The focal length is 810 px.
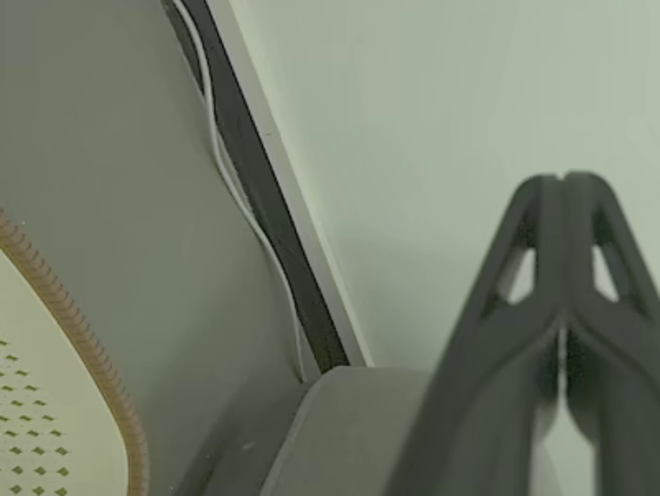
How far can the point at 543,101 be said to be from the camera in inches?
17.59

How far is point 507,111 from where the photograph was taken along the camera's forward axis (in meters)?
0.46

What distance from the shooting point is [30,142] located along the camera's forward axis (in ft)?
1.37

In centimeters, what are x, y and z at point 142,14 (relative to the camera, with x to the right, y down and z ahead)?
(-10.2, -13.0, 46.9)

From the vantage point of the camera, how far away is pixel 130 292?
1.685ft

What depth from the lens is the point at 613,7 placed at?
1.294 feet

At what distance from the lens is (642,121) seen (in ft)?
1.39

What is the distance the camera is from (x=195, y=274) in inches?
21.63

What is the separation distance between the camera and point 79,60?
1.436ft

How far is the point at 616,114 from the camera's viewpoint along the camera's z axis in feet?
1.41
